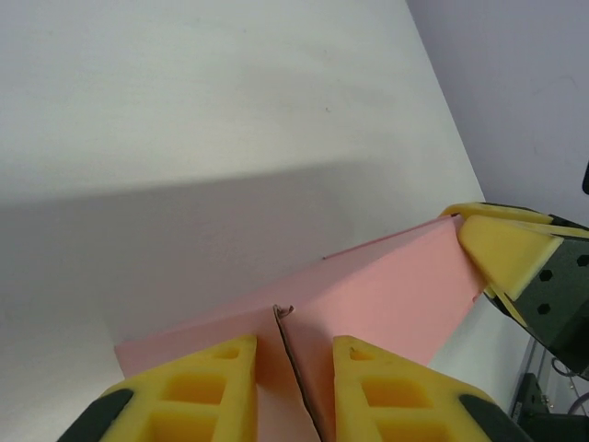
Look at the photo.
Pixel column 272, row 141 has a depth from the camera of 0.253 meters.
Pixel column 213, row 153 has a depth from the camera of 0.212 meters.
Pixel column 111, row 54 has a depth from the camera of 0.183 meters.
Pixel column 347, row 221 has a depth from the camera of 0.288 meters.
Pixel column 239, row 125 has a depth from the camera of 0.234 meters.
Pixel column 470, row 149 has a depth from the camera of 0.667 meters.
